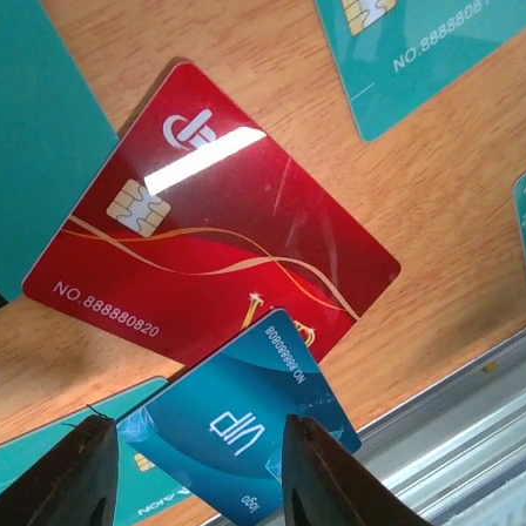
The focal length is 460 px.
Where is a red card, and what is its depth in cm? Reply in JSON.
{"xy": [201, 223], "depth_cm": 9.7}
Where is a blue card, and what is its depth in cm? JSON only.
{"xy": [236, 433], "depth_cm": 13.6}
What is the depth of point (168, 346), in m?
0.111
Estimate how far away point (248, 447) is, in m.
0.141
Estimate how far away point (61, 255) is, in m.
0.089
